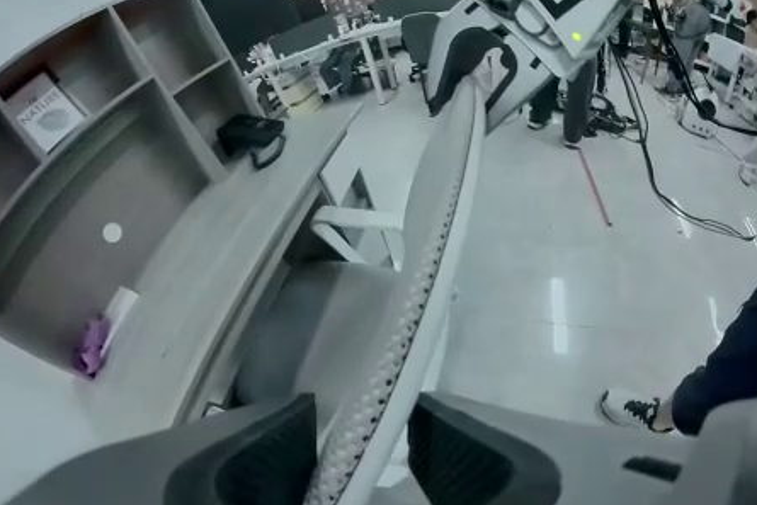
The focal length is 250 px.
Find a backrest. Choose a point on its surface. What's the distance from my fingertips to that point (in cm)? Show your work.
Where the fingertips would meet: pixel (375, 389), depth ≈ 11.0 cm
Backrest: pixel (366, 427), depth ≈ 7.2 cm
Forward = object depth - fingertip depth = 7.2 - 11.0 = -3.8 cm
Right of the fingertips ≈ -0.5 cm
Down from the fingertips ≈ -0.5 cm
Straight-line distance = sqrt(forward^2 + right^2 + down^2) = sqrt((-3.8)^2 + (-0.5)^2 + (-0.5)^2) = 3.9 cm
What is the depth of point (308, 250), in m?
0.89
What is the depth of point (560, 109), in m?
1.46
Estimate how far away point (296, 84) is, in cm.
252.9
